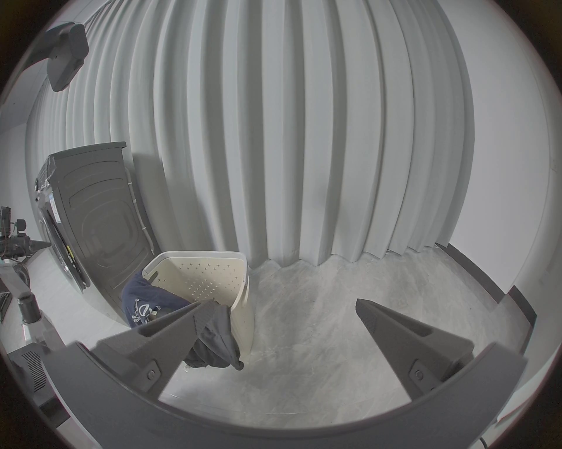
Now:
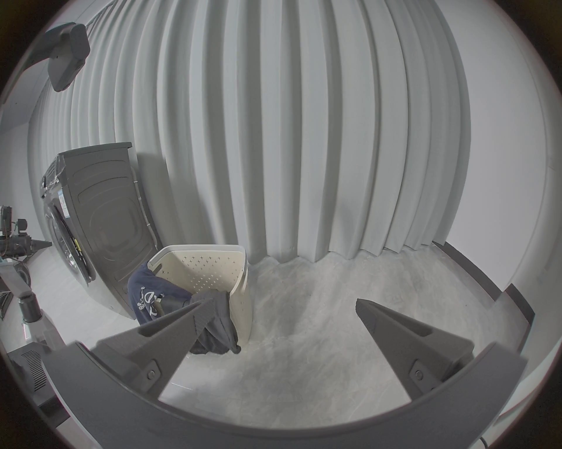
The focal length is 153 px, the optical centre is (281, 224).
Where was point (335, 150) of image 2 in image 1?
[339, 150]
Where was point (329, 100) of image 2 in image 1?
[334, 98]
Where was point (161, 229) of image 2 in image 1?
[158, 232]
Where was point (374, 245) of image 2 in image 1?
[378, 247]
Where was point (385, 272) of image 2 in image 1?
[389, 275]
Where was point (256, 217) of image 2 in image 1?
[257, 220]
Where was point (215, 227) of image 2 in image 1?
[214, 230]
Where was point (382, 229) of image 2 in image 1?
[386, 232]
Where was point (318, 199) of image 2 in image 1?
[321, 201]
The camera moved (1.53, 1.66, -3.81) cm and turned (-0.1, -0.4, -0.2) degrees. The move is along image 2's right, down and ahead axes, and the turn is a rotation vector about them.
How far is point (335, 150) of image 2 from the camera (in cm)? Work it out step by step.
Match in image 1: (339, 150)
Lens distortion: too large to triangulate
Estimated depth ≈ 72.4 cm
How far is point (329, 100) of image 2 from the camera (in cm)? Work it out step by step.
Match in image 1: (334, 98)
Lens distortion: too large to triangulate
Estimated depth ≈ 57.2 cm
